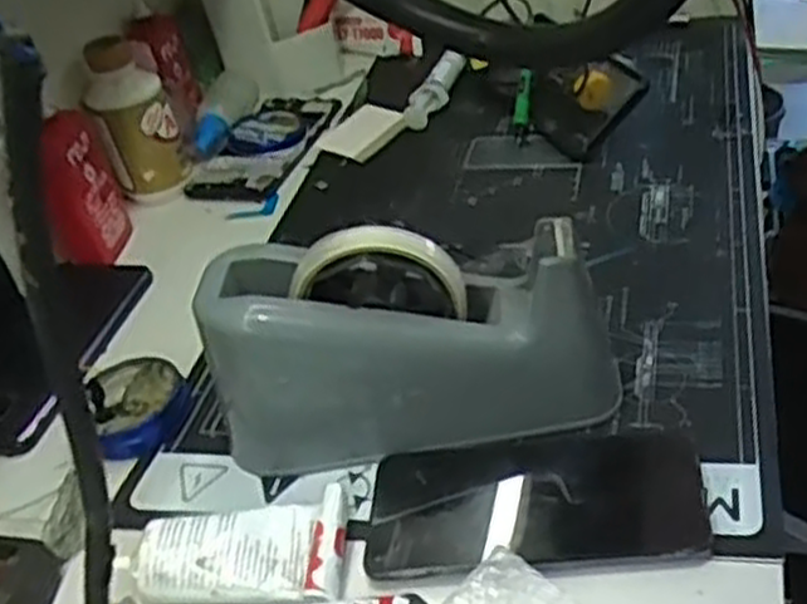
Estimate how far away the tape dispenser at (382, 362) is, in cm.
48.9
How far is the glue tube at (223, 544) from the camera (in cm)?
44.4
